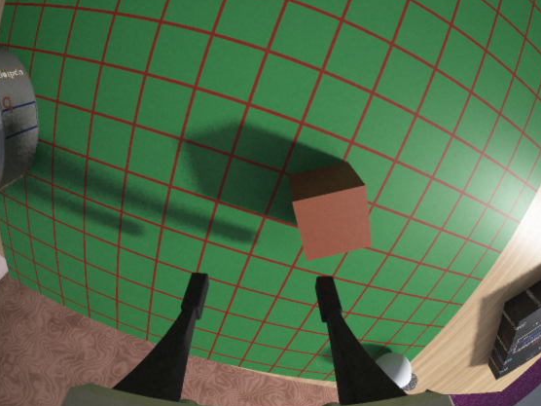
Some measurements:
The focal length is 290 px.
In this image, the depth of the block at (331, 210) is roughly 11.0 centimeters.
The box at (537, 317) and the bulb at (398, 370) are 13.7 centimeters apart.
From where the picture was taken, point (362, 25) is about 10.4 centimeters away.
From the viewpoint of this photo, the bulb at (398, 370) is 17.4 centimeters away.
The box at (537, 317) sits 16.1 centimeters from the camera.
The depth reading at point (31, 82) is 11.1 centimeters.
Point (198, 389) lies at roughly 48.2 centimeters from the camera.
